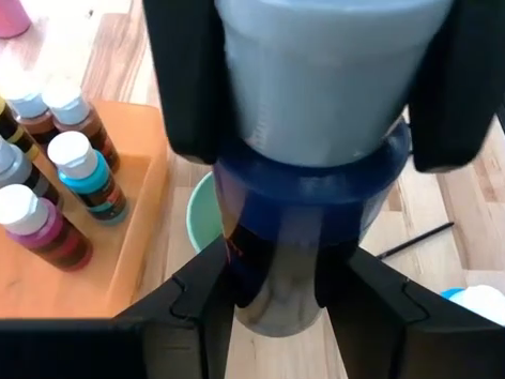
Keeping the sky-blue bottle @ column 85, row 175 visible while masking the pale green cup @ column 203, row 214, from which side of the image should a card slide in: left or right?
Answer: Right.
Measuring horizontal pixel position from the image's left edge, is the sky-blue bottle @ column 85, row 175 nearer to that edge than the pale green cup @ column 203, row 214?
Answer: Yes.
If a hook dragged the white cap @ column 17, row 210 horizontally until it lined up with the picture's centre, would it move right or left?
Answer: Right.
